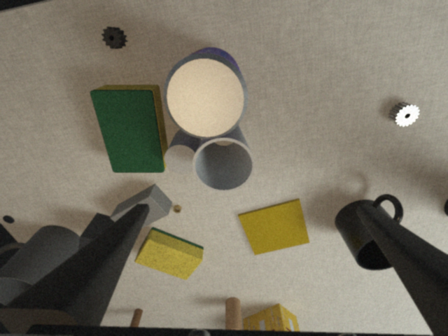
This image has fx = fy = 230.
Looking at this frame, how far are the fingertips from the nut at x=177, y=207?
[A] 18.6 cm [B] 11.8 cm [C] 29.4 cm
-> C
how far till the fingertips are even with the sponge at x=131, y=127
[A] 8.9 cm [B] 17.9 cm
-> B
For a straight-on approach to the gear at x=114, y=37, what lateral and vertical repositioning does the gripper need first?
[A] right 14.2 cm, up 8.1 cm [B] left 14.2 cm, up 8.1 cm [C] right 14.2 cm, down 8.1 cm [D] left 14.2 cm, down 8.1 cm
-> B
